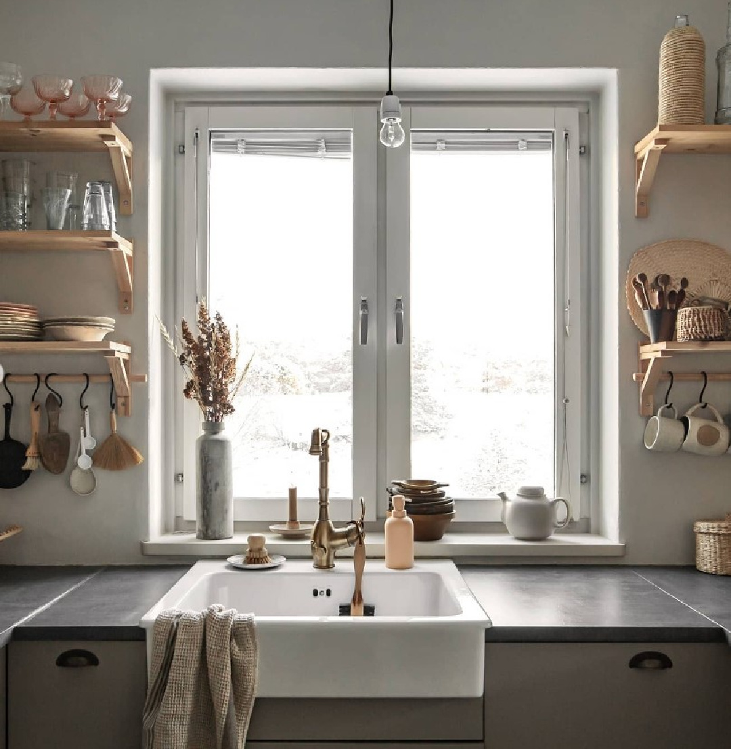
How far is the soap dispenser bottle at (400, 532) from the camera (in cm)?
218.0
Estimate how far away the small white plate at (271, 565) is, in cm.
217.2
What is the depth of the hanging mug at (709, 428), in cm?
223.2
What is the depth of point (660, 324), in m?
2.14
